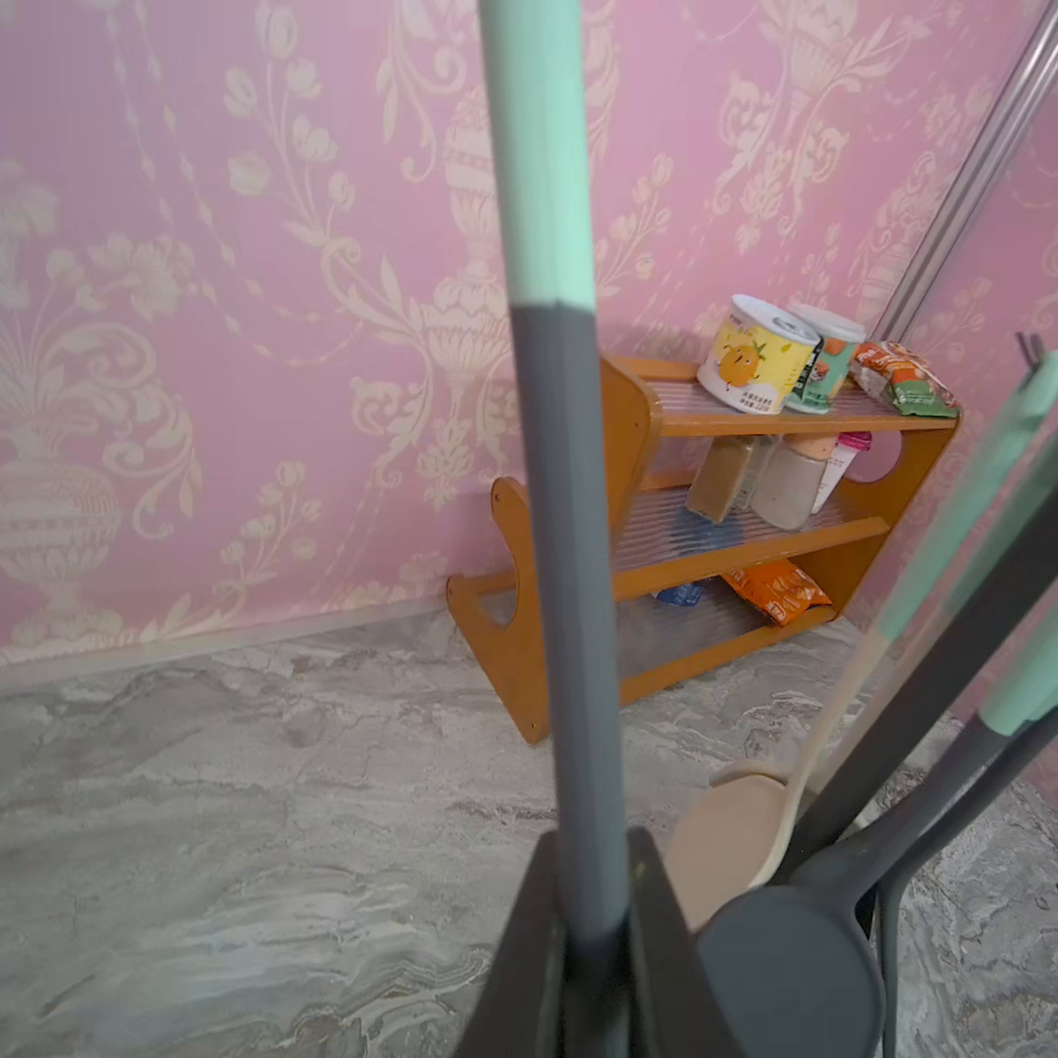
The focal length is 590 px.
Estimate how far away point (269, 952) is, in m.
0.343
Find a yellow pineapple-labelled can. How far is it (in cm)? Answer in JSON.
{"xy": [763, 343], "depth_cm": 43.5}
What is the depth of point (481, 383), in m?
0.530
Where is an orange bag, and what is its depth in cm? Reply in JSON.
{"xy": [775, 585], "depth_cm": 75.9}
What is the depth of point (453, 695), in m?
0.530
